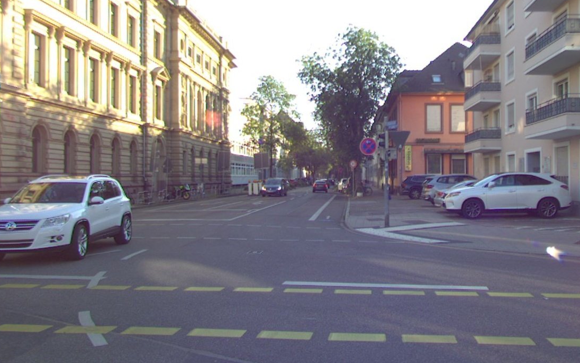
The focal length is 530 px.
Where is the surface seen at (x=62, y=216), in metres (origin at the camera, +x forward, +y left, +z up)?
(10.59, 4.34, -0.64)

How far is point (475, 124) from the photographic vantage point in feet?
117

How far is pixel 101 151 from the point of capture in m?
36.1

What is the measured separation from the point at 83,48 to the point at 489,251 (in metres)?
30.1

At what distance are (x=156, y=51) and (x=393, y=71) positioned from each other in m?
20.8

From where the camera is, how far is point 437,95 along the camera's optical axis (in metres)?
42.5

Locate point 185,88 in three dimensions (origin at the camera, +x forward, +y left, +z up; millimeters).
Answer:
(50112, 9686, 8461)

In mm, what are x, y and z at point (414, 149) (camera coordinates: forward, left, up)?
(42704, -10291, 2543)

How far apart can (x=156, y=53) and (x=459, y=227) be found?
36.4m

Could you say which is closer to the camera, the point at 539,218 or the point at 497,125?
the point at 539,218

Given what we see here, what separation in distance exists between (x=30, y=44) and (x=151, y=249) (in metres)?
21.2

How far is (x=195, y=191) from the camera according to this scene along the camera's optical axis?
4288cm

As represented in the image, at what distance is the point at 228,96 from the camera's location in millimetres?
70711

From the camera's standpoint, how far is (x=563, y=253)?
10961 mm

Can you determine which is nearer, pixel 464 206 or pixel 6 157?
pixel 464 206

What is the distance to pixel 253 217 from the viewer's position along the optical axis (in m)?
22.7

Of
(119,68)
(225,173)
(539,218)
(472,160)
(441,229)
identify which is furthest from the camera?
(225,173)

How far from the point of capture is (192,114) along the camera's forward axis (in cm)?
5347

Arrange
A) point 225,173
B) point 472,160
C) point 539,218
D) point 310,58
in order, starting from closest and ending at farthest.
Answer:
1. point 539,218
2. point 472,160
3. point 310,58
4. point 225,173

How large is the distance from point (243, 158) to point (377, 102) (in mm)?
41784

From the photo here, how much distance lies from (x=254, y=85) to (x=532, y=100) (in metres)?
47.0

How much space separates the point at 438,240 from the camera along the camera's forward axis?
13692 millimetres
